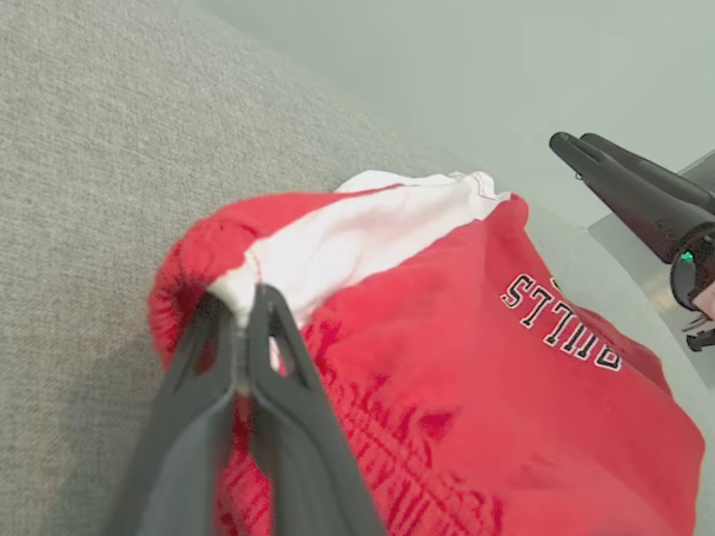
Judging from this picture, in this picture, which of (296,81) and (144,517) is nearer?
(144,517)

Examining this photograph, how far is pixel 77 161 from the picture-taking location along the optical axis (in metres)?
0.16

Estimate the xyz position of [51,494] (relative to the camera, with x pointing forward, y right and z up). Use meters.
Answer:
(0.105, -0.061, -0.046)

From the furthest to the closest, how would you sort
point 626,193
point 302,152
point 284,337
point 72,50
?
point 626,193, point 302,152, point 72,50, point 284,337

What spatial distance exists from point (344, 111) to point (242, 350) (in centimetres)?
27.4

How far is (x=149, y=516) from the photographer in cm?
5.7

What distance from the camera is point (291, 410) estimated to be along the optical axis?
0.07 meters

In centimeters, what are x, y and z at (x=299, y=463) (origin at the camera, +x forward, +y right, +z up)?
(6.9, -0.7, -2.4)

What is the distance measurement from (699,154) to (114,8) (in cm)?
114.7

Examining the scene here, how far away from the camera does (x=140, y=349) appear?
139 millimetres

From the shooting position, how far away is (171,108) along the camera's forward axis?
0.681 ft

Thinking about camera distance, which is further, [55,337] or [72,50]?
[72,50]

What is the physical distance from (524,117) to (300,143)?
71.4 centimetres

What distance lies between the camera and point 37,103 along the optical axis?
0.517 feet

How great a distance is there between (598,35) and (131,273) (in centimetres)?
82.3

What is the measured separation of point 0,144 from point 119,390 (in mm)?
76

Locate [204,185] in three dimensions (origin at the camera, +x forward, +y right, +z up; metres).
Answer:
(0.195, -0.053, 0.029)

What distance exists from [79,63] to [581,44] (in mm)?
776

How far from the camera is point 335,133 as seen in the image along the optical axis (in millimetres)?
307

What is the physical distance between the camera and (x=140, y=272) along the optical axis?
152mm

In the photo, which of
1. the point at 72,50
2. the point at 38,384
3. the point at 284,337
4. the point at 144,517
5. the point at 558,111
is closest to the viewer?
the point at 144,517

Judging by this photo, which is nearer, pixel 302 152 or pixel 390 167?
pixel 302 152

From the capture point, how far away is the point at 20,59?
0.16 metres
